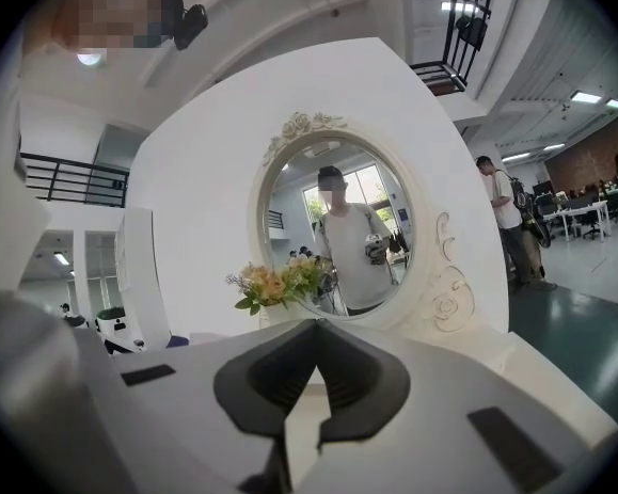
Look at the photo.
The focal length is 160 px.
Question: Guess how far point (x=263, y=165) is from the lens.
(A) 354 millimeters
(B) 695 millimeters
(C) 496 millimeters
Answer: C

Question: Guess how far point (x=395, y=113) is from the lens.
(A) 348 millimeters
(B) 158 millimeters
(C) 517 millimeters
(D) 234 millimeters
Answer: A

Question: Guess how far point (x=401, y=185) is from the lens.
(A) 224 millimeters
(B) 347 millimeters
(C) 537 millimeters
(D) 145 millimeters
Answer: B

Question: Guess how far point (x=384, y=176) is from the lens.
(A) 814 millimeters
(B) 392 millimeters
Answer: B

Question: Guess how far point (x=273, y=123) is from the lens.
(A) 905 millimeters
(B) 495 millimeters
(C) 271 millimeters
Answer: B

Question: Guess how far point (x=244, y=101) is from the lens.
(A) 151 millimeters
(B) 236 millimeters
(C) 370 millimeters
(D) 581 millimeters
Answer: D

